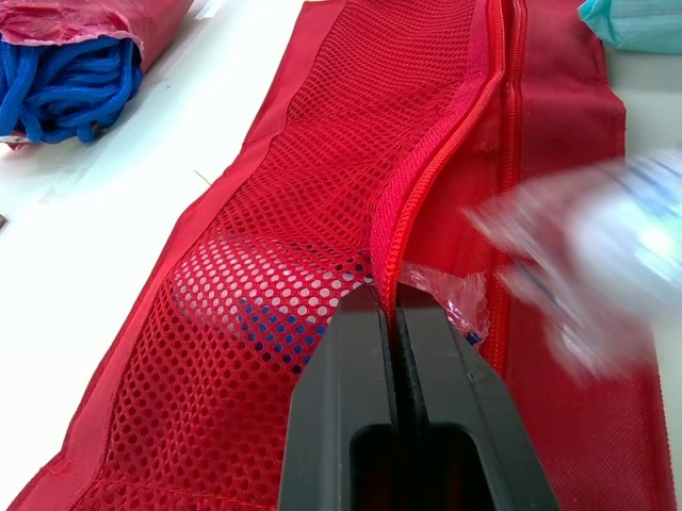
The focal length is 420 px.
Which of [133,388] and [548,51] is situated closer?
[133,388]

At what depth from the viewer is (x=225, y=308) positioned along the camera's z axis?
4.42 inches

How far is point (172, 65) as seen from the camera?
34.7 centimetres

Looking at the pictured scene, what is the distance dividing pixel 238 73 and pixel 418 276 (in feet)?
0.79

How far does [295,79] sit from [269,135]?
0.05 m

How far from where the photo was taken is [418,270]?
0.11 m

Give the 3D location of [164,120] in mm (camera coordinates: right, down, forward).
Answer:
(-123, -95, 286)

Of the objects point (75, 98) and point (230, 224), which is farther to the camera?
point (75, 98)

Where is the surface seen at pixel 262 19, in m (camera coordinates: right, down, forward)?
(-0.065, -0.194, 0.334)

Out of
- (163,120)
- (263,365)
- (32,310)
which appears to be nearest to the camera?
(263,365)

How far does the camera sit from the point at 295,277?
0.12 m

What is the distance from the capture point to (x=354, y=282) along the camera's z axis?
0.10 metres

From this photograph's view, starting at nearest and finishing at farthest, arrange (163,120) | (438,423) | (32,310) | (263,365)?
(438,423)
(263,365)
(32,310)
(163,120)

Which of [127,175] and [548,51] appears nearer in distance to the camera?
[548,51]

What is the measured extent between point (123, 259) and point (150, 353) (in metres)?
0.10

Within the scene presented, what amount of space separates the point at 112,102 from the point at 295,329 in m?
0.29

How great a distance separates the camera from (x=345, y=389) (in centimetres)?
6.1

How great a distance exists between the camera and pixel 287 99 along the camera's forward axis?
20.8 centimetres

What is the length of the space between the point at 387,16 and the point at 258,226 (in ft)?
0.45

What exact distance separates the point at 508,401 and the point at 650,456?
0.07 meters

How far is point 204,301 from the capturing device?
4.59 inches

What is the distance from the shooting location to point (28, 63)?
26.3 cm

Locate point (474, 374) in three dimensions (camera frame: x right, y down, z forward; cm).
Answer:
(2.0, 1.8, 6.3)
